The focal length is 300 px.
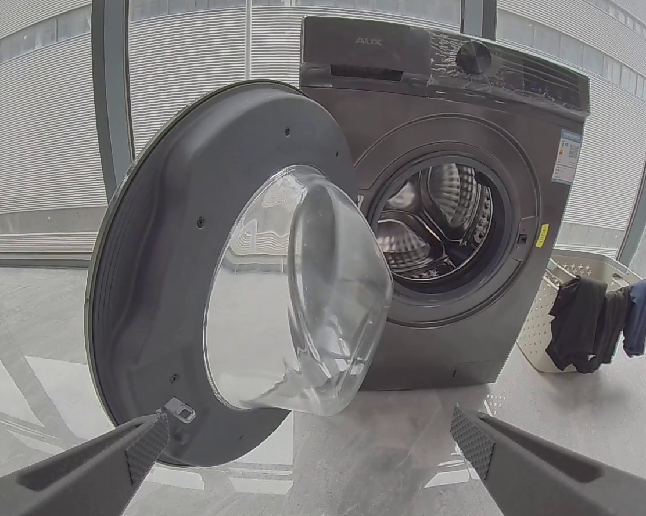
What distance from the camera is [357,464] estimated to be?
582 mm

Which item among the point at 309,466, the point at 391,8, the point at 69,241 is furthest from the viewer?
the point at 69,241

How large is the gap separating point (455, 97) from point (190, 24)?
1107mm

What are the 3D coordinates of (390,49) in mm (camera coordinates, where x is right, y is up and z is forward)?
(113, 337, 428)

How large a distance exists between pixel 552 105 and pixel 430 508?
2.701 feet

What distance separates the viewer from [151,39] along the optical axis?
0.96m

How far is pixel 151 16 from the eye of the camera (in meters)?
0.92

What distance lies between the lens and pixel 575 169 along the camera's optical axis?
1.717 ft

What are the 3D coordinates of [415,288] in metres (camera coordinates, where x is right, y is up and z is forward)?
(0.205, -0.068, 0.654)

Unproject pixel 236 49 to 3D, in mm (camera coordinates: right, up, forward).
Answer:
(-326, 824, 1015)

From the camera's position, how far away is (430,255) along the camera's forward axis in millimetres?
685

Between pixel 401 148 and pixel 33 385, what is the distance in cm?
115.2

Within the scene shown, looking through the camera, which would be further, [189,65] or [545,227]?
[189,65]

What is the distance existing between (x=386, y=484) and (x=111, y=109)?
1.51 metres

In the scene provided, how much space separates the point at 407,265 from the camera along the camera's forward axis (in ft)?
2.26

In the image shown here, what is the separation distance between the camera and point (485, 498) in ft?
1.62

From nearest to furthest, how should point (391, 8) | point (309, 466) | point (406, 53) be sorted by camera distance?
point (406, 53), point (309, 466), point (391, 8)

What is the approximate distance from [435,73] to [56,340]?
1316 millimetres

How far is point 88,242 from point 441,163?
5.310 ft

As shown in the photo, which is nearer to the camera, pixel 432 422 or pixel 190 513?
pixel 190 513

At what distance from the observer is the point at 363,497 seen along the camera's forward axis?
511mm

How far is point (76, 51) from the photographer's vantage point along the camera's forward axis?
0.91 metres
